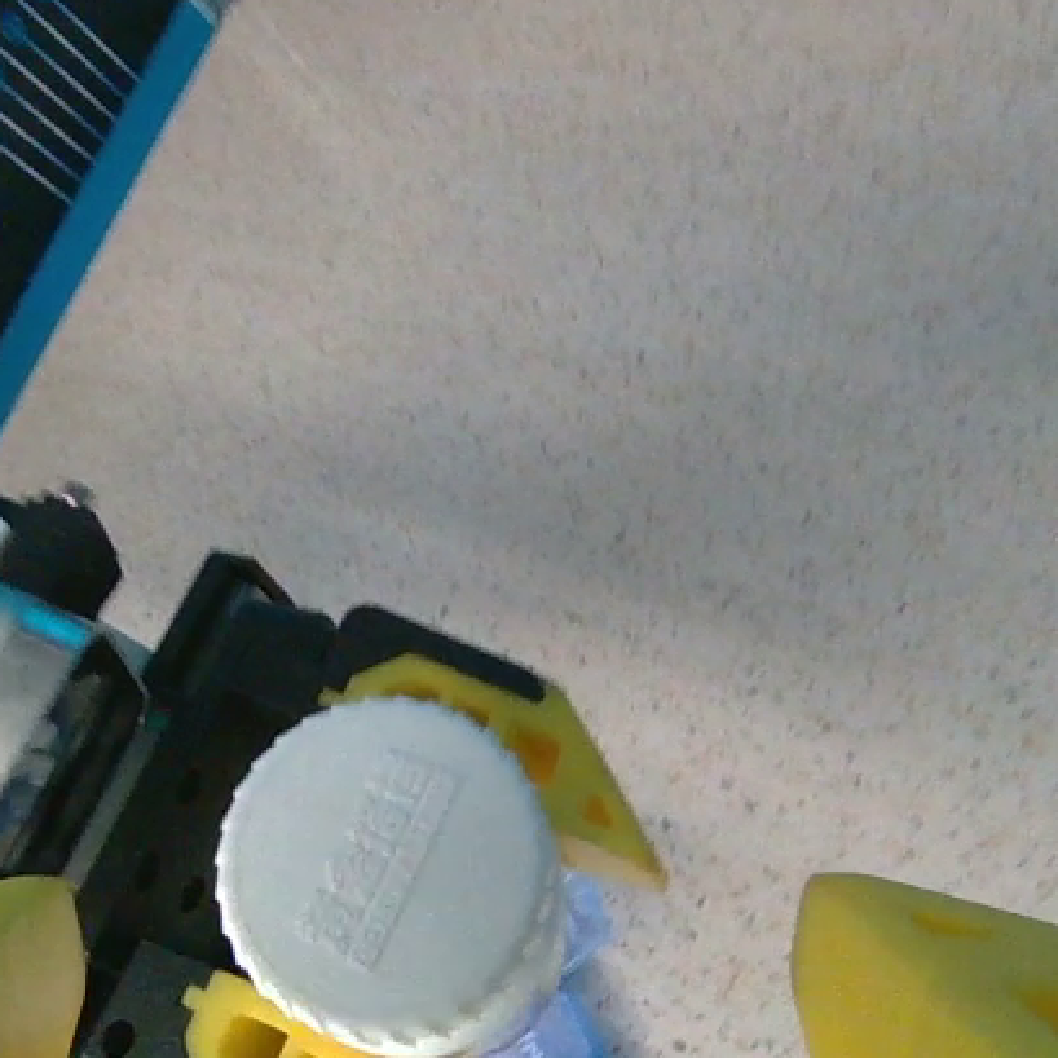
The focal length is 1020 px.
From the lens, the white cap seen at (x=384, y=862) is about 12 cm away.
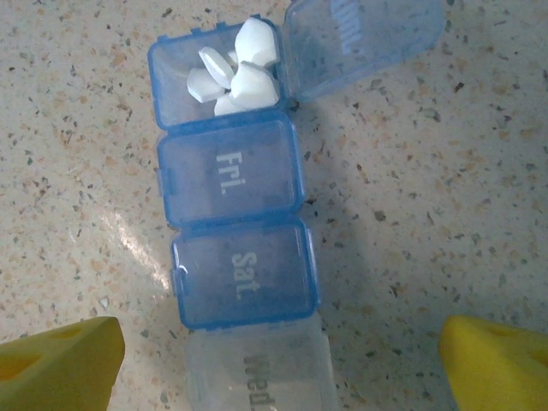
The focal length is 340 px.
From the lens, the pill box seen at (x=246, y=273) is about 10 cm away.
